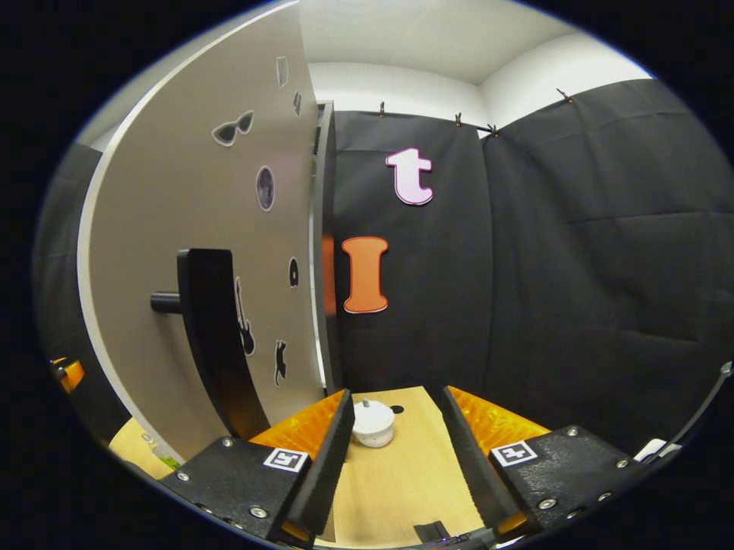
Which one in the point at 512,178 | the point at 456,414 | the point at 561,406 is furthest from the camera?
the point at 512,178

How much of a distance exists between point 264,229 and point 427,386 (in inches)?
40.52

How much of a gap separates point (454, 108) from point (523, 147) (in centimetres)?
60.5

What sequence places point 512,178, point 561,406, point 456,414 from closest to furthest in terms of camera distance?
1. point 456,414
2. point 561,406
3. point 512,178

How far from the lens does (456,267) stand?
94.4 centimetres

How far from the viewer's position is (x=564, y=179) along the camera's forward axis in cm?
59.3

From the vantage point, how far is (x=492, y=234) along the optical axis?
0.95 meters

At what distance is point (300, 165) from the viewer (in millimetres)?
327

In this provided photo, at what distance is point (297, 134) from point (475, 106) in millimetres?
1517

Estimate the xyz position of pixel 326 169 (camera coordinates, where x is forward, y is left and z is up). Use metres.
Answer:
(0.404, 0.078, 0.215)

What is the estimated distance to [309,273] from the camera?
1.296 feet

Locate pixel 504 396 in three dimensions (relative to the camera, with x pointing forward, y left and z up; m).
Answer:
(0.855, -0.608, -0.625)

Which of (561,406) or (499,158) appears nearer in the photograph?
(561,406)

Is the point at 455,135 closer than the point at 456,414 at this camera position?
No

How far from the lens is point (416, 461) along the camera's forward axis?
46.8cm

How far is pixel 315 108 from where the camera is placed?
36.0 centimetres

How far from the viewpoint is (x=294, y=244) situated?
1.088 feet

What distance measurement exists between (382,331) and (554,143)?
3.595ft

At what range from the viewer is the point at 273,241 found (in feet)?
0.85

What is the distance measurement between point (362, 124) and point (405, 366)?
3.856 feet

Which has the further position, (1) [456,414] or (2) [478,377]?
(2) [478,377]

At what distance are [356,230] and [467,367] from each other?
0.83 meters

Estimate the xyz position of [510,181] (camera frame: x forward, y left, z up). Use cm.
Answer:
(86.9, -61.5, 47.5)
